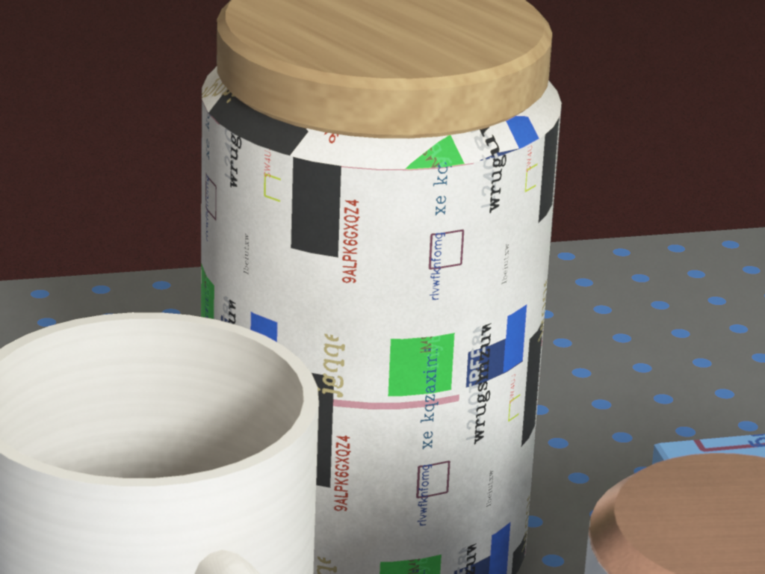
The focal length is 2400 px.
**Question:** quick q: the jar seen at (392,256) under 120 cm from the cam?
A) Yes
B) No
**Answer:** A

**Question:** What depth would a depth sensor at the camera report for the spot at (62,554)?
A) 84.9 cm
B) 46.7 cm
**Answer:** B

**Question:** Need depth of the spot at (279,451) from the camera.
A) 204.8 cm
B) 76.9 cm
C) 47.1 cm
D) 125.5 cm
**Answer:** C

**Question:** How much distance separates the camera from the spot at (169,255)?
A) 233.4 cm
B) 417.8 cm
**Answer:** A

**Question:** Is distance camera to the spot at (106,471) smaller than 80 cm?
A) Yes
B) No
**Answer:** A

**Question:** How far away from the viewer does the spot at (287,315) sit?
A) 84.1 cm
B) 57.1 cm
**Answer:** B

